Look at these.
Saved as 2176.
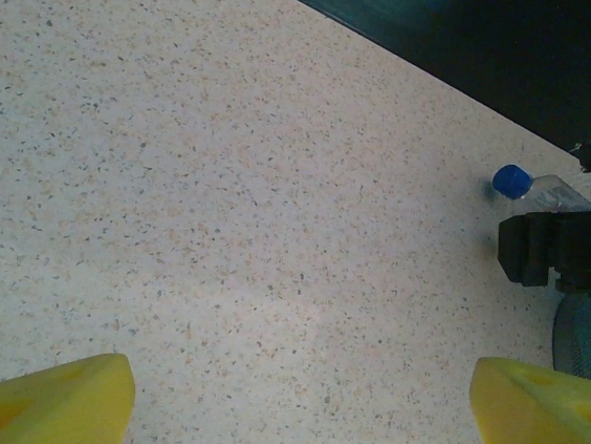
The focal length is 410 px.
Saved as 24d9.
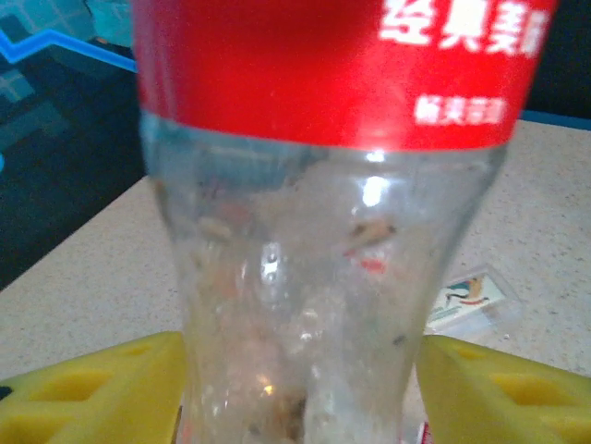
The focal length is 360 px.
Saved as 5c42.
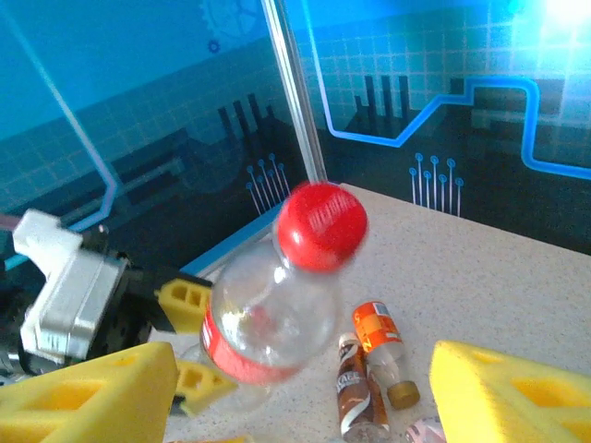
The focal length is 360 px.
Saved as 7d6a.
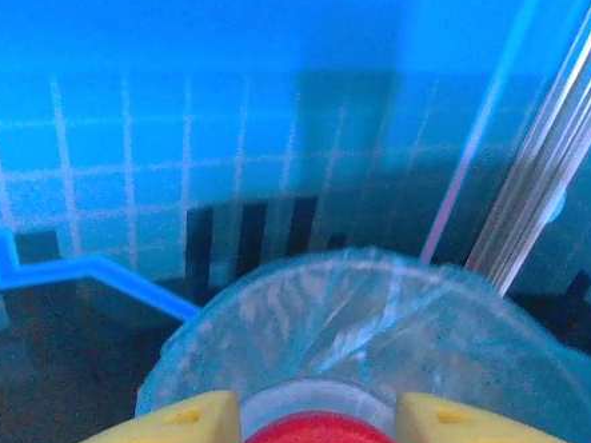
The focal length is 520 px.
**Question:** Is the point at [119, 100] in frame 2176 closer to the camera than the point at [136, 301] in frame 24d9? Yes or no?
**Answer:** yes

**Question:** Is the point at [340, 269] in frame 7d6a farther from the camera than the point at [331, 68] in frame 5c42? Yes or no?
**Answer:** no

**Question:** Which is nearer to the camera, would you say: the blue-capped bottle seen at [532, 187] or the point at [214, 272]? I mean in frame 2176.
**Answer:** the point at [214, 272]

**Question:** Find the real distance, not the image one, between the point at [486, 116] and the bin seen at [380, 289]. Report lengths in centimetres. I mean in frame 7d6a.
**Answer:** 17.7cm

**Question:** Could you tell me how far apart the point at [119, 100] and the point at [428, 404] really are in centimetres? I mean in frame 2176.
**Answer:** 31.2cm

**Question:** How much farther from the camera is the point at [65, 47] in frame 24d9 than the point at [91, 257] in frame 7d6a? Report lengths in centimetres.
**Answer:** 13.2cm

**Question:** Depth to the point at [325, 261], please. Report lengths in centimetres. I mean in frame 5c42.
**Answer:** 12.0cm

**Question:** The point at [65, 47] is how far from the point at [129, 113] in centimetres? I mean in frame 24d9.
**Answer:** 12.9cm

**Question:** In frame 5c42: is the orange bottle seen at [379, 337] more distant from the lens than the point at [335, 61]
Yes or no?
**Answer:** no

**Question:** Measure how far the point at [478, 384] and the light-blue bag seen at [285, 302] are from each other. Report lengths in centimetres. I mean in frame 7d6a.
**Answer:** 16.1cm

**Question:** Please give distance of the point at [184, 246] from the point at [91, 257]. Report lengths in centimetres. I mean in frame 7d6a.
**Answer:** 6.7cm

